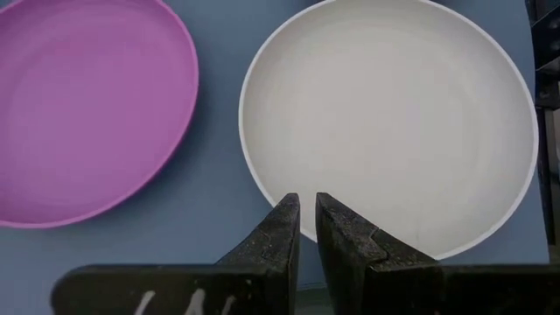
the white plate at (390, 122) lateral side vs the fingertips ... right
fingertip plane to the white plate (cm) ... 10.7
